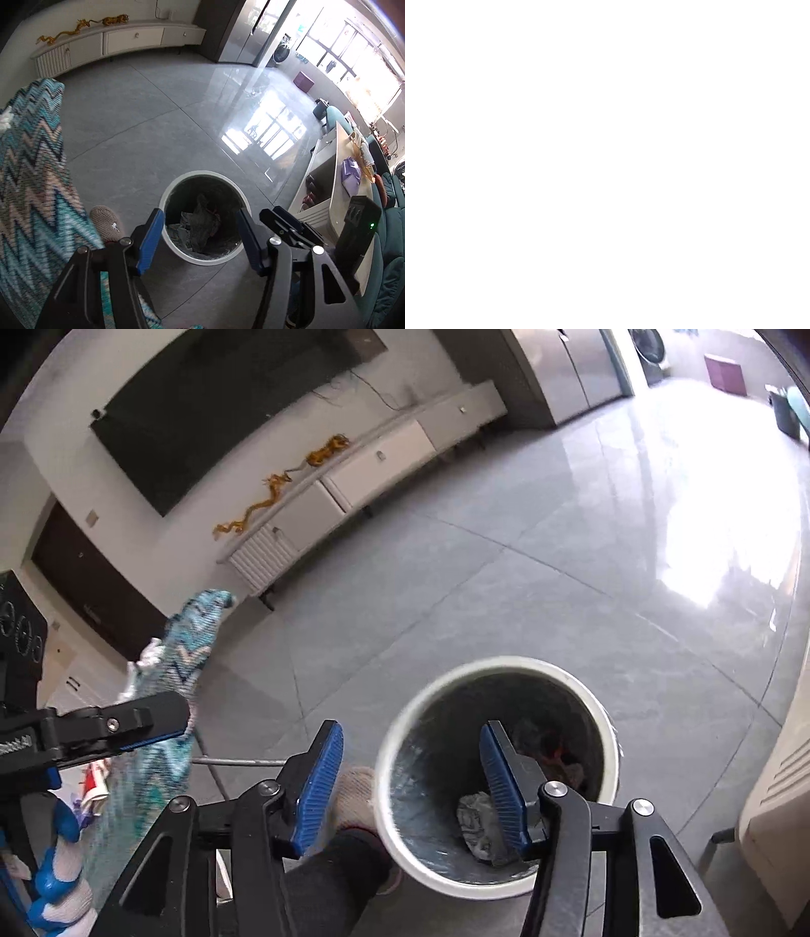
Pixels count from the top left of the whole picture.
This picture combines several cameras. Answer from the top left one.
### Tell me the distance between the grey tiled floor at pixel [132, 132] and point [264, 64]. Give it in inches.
100.4 in

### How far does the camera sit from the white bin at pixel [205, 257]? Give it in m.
0.330 m

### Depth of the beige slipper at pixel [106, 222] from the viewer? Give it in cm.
43.7 cm

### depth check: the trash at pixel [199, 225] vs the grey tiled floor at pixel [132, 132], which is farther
the grey tiled floor

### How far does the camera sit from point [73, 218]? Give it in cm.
11.5 cm

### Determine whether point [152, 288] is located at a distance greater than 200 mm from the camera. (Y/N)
Y

